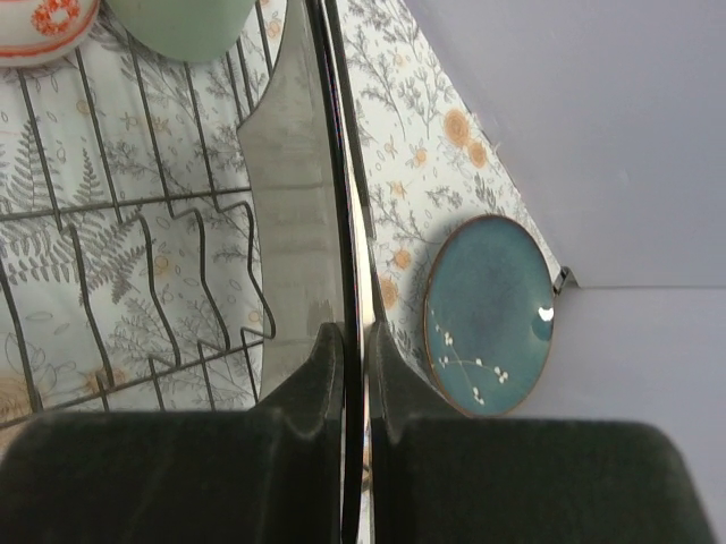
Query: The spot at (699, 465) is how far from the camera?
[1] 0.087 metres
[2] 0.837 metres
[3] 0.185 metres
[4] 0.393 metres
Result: [4]
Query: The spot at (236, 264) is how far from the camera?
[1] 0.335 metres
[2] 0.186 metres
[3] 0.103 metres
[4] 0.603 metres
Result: [1]
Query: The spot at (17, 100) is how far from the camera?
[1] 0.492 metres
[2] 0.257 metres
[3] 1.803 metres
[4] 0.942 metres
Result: [2]
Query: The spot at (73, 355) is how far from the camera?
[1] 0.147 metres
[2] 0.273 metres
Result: [2]
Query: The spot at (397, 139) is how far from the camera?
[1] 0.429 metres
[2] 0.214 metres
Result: [1]
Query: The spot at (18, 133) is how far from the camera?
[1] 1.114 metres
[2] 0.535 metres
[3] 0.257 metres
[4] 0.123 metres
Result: [3]
